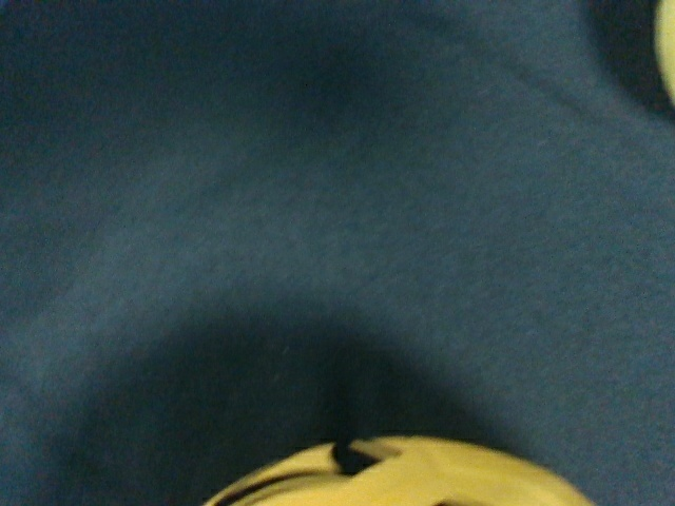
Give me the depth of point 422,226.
21.3 cm.
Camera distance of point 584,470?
21.1 cm.
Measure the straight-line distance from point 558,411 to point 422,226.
7.5 cm.
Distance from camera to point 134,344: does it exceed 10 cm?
Yes.
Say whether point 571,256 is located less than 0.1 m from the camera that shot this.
No.
